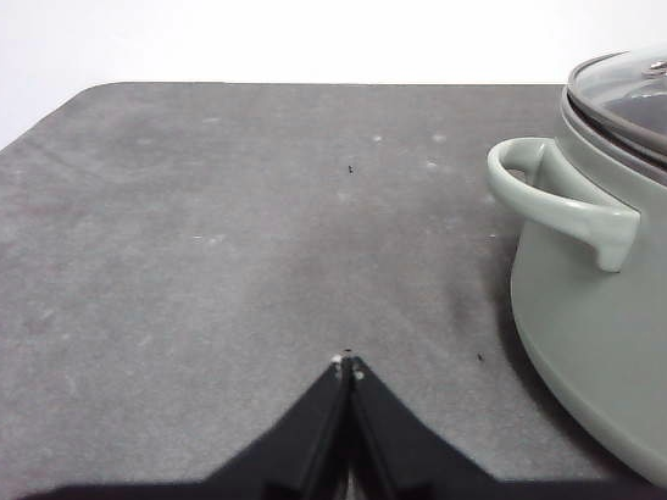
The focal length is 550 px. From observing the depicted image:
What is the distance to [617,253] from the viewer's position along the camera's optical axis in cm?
20.0

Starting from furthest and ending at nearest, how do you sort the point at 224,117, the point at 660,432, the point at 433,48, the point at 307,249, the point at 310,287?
the point at 433,48, the point at 224,117, the point at 307,249, the point at 310,287, the point at 660,432

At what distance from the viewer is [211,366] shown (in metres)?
0.298

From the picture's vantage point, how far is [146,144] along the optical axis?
569 millimetres

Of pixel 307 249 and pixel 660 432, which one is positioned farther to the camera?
pixel 307 249

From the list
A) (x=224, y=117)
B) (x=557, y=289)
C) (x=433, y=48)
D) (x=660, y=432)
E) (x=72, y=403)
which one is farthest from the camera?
(x=433, y=48)

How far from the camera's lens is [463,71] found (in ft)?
2.433

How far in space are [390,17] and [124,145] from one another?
36.8cm

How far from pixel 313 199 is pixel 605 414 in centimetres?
29.3

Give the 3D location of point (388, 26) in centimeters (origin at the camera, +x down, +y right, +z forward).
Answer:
(-28.5, 7.0, 71.4)

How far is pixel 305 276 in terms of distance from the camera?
370 millimetres

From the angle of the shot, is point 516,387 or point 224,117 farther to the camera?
point 224,117

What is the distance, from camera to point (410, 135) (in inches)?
23.08

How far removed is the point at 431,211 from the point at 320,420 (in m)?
0.364

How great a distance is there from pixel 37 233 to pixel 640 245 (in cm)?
39.8

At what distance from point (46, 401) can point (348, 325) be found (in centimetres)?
16.2

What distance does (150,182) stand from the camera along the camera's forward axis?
493mm

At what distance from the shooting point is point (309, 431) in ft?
0.304

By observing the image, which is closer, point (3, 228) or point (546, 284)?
point (546, 284)

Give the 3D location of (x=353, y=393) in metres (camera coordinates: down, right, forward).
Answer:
(0.028, 0.004, 0.108)

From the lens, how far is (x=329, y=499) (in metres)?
0.098

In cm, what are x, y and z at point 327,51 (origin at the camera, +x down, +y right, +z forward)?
(-25.8, -0.8, 73.1)

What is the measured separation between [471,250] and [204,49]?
503mm
